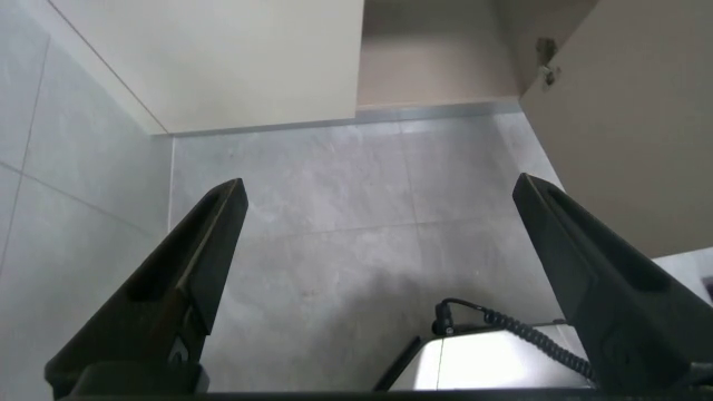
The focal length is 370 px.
the depth at the spot at pixel [308, 52]? Answer in a sentence.
I'd say 22.5 in.
What's the depth to the spot at pixel [531, 149]? Answer in a sentence.
That's 35.1 in.
Could you estimate how much farther the grey tile floor located at [333, 256] is from the camera than the spot at pixel [608, 54]? Tell me briefly.
Roughly 9.4 in farther from the camera.
Estimate depth: the spot at pixel [337, 333]. Tell me briefly.
29.1 in or so.
What distance separates the spot at pixel [548, 332] from the camera? Tell me briefly.
Estimated at 21.3 in.
